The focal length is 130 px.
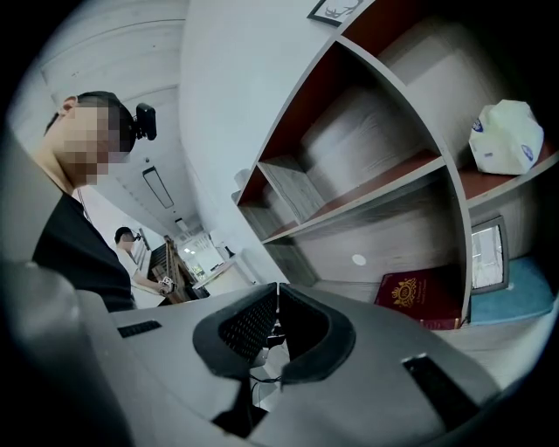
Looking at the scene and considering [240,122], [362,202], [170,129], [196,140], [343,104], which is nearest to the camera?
[362,202]

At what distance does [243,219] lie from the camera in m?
1.010

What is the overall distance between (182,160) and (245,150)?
2160mm

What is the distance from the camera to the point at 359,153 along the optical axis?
259mm

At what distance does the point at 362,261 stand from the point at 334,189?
0.264 meters

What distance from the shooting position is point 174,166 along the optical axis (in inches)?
73.25

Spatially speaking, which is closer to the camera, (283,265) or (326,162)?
(326,162)

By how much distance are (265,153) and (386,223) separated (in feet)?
1.186

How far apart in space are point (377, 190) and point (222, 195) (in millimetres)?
1159

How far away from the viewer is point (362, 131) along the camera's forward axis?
9.04 inches

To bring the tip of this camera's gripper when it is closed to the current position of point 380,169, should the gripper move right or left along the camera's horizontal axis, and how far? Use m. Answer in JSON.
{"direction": "right", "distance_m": 0.232}

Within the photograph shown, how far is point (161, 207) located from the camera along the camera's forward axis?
2446 mm

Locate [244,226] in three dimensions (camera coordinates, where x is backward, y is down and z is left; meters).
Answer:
(-1.050, 0.051, 0.281)

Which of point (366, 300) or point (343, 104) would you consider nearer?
point (343, 104)

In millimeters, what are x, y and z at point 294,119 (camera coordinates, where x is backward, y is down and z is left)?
(-241, -217, -32)

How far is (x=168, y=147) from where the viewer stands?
1.465 m

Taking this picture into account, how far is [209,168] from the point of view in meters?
1.054

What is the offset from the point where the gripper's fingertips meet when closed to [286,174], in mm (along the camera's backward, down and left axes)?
(-258, -185, -28)

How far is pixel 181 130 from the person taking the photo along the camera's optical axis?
1.298 metres

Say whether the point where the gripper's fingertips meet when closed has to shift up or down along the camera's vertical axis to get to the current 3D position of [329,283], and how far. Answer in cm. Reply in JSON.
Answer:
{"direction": "down", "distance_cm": 24.4}

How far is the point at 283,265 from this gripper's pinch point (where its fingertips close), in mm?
528

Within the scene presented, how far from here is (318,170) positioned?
1.198 ft

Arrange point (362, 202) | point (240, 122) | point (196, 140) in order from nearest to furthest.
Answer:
point (362, 202), point (240, 122), point (196, 140)

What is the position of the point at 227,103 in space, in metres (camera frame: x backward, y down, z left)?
(-0.471, -0.545, 0.242)

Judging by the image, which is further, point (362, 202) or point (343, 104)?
point (343, 104)

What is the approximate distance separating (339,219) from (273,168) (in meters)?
0.248

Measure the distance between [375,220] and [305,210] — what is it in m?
0.193
